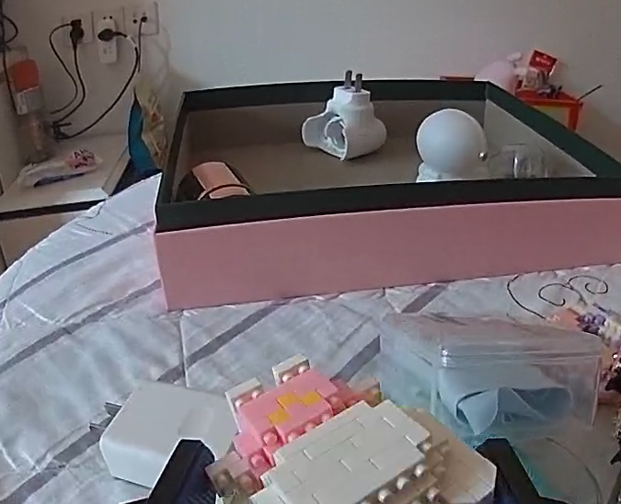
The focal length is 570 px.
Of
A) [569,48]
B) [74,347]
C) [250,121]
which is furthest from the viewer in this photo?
[569,48]

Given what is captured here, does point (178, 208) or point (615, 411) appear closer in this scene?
point (615, 411)

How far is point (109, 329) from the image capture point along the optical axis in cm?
27.4

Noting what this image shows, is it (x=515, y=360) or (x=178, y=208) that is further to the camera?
(x=178, y=208)

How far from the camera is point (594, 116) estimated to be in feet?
5.093

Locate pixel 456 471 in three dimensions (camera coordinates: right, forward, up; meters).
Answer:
(0.026, 0.095, -0.040)

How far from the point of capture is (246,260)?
0.945 feet

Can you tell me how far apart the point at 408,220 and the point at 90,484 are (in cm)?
19.7

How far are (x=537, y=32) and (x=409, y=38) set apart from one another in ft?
1.230

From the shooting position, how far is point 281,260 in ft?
0.955

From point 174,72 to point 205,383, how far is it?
1304 millimetres

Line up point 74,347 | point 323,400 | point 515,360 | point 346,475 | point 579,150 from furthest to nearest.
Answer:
point 579,150 → point 74,347 → point 515,360 → point 323,400 → point 346,475

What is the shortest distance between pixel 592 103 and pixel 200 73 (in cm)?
113.7

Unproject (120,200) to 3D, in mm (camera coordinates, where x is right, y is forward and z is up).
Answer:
(-144, 412, 40)

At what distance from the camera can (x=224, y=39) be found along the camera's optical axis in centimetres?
136.7

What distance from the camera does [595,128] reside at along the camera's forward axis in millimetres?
1572

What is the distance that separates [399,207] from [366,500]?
21.5 cm

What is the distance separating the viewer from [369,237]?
0.292 meters

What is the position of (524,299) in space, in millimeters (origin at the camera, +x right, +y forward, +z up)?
(116, 292, -24)

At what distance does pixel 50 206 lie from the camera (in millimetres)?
1118

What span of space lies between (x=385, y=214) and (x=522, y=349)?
0.132m

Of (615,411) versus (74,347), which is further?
(74,347)

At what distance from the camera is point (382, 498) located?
0.280 feet
